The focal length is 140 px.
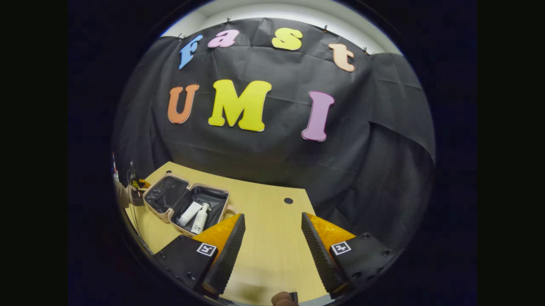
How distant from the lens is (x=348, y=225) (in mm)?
948

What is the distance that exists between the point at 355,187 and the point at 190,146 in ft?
4.116

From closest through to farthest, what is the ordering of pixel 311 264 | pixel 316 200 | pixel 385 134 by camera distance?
pixel 311 264 → pixel 385 134 → pixel 316 200

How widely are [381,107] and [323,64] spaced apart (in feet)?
1.697

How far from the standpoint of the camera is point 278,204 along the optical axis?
0.734m

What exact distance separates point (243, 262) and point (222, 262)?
440mm

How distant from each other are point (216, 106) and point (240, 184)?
0.560 metres

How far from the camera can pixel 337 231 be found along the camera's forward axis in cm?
10.2

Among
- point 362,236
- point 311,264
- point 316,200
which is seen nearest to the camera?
point 362,236

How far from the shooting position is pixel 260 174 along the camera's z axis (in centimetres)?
89.3

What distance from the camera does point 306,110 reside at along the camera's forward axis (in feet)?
2.370

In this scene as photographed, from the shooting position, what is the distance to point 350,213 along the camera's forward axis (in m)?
0.954

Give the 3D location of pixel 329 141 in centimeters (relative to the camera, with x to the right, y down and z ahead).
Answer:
(37.3, -17.2, 80.7)

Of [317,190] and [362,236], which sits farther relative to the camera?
[317,190]

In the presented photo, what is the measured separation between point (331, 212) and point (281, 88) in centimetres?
112.4

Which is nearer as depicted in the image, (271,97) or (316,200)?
(271,97)

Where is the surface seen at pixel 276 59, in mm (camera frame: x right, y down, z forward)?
(42, -721, 605)

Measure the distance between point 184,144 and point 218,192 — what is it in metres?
0.487

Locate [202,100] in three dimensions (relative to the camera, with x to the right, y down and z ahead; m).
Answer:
(-0.412, -0.454, 0.703)

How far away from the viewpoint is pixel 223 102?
0.705 meters

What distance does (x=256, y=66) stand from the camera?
2.043ft

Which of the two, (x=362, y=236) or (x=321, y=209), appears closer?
(x=362, y=236)

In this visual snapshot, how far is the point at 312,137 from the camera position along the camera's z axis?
0.777 metres
